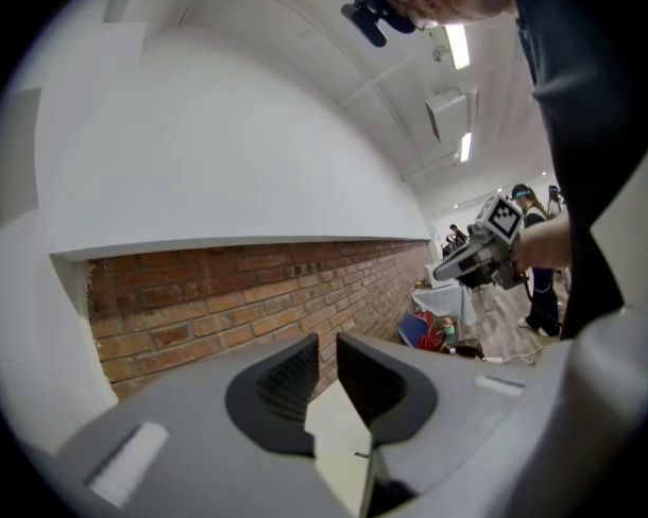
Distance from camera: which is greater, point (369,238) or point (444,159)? point (444,159)
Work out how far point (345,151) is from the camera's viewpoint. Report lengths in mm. 1065 millimeters
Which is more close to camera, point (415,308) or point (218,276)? point (218,276)
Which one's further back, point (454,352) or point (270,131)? point (454,352)
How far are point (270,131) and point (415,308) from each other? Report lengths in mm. 2165 millimeters
